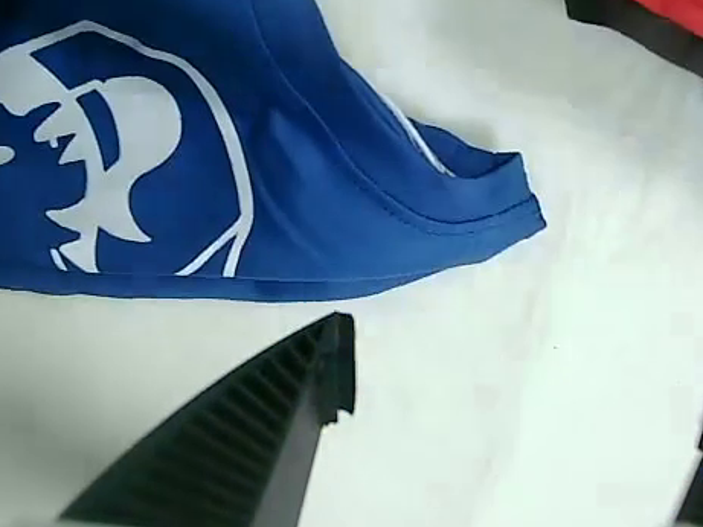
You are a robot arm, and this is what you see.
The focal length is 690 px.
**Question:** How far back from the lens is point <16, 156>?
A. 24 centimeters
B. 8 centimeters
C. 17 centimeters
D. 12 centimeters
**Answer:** A. 24 centimeters

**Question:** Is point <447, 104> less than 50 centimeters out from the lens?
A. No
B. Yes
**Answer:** B. Yes

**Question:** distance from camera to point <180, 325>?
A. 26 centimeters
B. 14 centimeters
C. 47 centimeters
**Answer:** A. 26 centimeters

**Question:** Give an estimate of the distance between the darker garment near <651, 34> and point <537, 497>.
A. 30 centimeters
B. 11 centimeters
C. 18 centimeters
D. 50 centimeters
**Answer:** C. 18 centimeters

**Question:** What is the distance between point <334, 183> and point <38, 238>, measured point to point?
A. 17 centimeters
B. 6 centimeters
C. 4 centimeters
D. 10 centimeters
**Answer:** D. 10 centimeters

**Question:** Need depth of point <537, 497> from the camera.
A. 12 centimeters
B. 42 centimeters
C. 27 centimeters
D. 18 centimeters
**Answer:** C. 27 centimeters

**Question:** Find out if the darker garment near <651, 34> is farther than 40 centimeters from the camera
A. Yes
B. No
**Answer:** B. No

